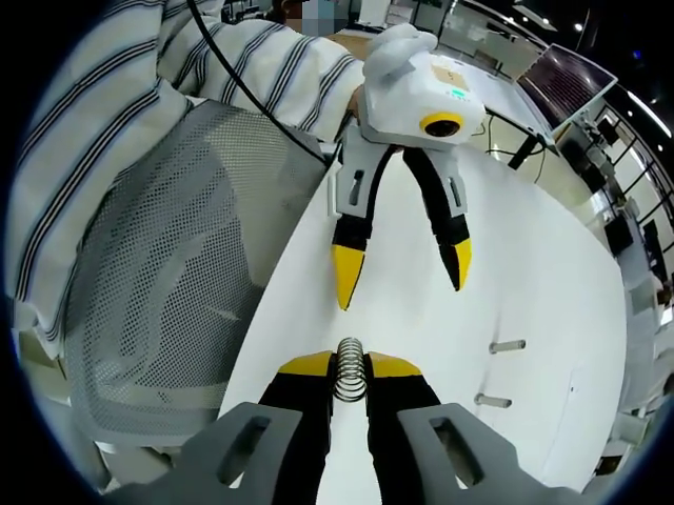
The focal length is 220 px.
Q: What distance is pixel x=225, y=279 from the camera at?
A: 9.0 in
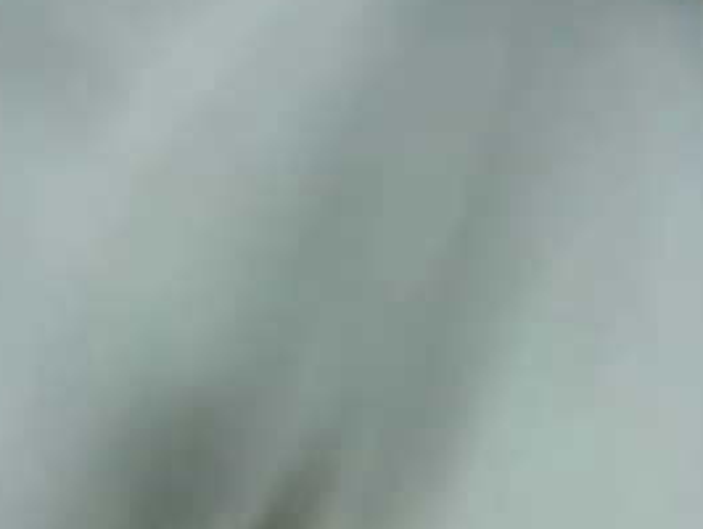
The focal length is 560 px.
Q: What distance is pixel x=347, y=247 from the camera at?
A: 6.6 in
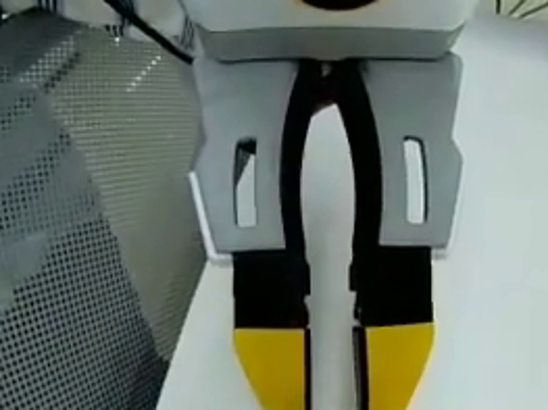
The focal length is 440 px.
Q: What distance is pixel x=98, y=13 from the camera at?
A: 9.0 in
